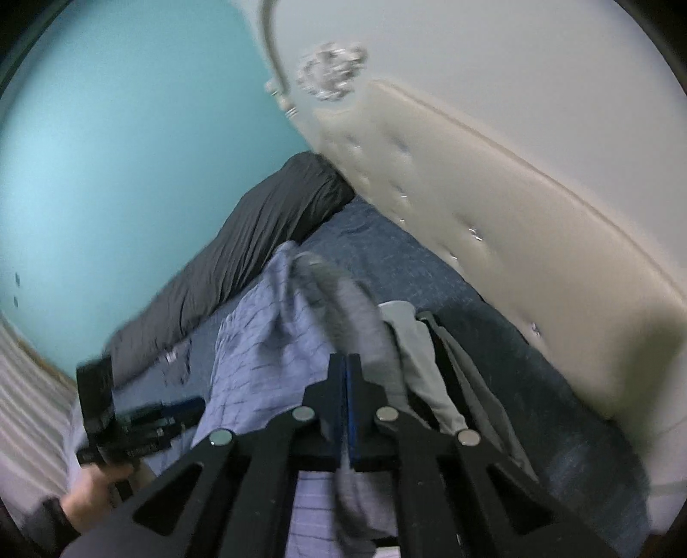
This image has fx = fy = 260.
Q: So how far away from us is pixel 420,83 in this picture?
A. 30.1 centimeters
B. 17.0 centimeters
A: B. 17.0 centimeters
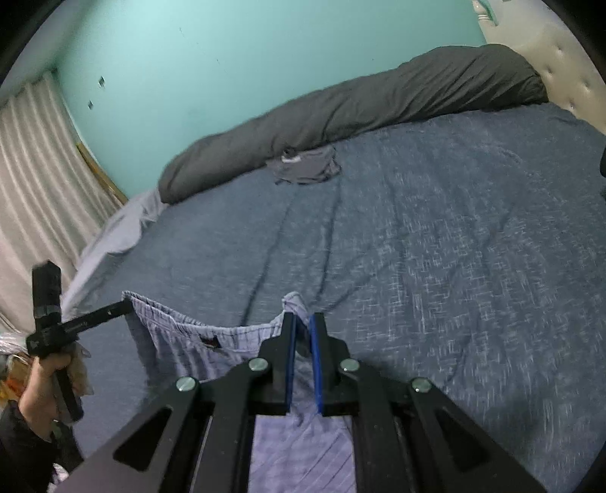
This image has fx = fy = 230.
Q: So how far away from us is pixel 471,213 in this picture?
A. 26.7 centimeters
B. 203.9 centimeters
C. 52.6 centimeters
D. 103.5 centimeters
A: A. 26.7 centimeters
